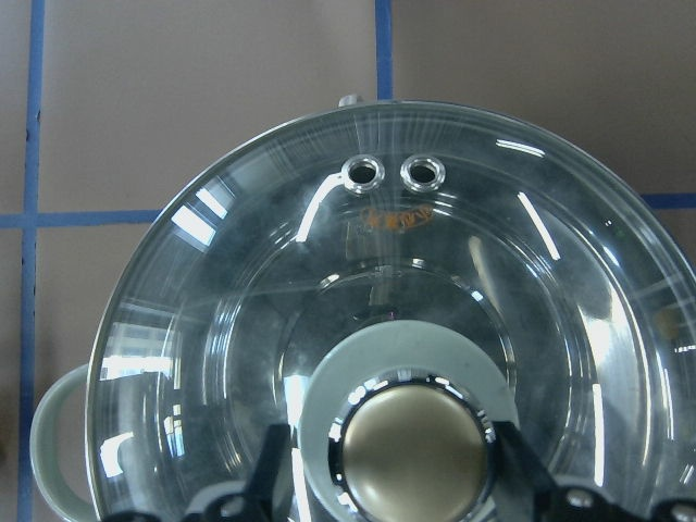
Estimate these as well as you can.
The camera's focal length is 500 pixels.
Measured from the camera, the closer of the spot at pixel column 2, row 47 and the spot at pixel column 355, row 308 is the spot at pixel column 355, row 308.
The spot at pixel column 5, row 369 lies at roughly 33.3 cm from the camera.
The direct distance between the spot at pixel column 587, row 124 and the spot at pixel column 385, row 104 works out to 19.3 cm.
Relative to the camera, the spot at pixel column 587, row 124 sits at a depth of 32.7 cm.
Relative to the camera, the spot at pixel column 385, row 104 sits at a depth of 19.6 cm.
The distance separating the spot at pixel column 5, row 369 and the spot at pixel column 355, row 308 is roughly 24.7 cm.
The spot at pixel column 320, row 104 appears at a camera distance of 33.6 cm.
